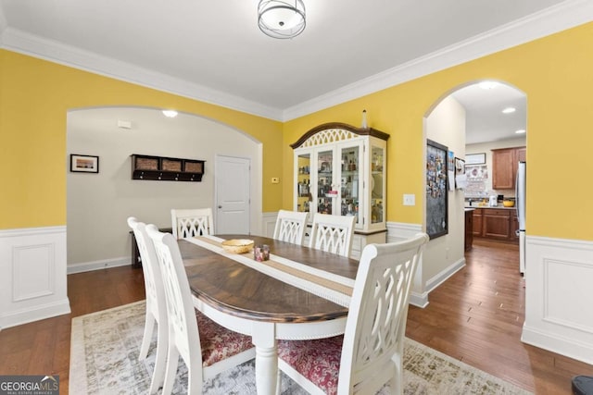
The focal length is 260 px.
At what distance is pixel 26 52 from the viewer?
7.61 ft

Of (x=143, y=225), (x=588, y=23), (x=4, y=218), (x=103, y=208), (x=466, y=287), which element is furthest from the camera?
(x=103, y=208)

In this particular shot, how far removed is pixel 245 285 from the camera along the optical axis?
1.32 metres

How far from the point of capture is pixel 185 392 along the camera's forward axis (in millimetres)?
1532

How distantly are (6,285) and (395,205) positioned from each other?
3811 mm

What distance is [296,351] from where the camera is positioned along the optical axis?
3.86 feet

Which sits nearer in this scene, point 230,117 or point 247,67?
point 247,67

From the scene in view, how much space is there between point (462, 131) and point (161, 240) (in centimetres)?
468

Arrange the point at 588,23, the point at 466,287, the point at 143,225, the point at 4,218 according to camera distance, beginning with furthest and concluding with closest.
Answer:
the point at 466,287 → the point at 4,218 → the point at 588,23 → the point at 143,225

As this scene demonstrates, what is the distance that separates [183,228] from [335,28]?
8.06 ft

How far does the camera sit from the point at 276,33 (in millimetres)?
2189

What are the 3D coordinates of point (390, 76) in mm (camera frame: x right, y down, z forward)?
(1073, -1385, 2947)

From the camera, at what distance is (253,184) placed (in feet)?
18.1

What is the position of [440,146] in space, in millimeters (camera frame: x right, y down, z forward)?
(1892, -669, 3393)

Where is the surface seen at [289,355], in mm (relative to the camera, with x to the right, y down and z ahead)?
(-32, 719, 1173)

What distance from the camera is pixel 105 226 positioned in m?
3.99

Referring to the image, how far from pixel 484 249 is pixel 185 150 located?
20.9 ft

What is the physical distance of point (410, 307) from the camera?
2.74 m

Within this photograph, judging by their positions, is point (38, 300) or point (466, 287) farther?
point (466, 287)

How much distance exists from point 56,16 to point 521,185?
5298mm

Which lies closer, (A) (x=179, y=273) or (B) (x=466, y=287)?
(A) (x=179, y=273)

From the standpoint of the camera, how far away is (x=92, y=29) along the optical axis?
2195mm

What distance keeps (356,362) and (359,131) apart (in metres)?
2.39
